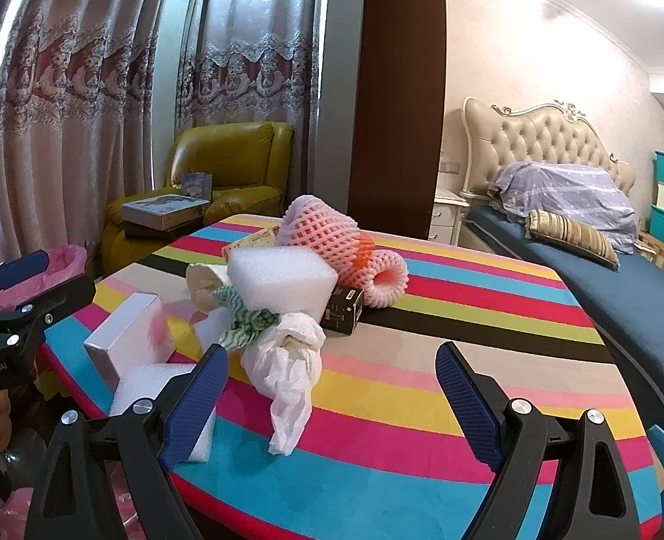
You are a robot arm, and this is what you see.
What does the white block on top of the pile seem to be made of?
It seems to be made of white foam.
What's the depth of the spot at (263, 66) in this frame (centimetres)? Round it.
160 centimetres
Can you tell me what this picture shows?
A gripper's dark fingers reach toward a pile of foam pieces, crumpled paper and small boxes on a colourful striped table, with an armchair, curtains and a bed in the background.
Need depth of the spot at (341, 131) from the camera. In centimetres, please. Round it.
156 centimetres
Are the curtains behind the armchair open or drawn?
Mostly drawn
How much distance lies between the striped worktop at (424, 429) and the spot at (282, 207), point to point (centimetres)? Round it.
170 centimetres
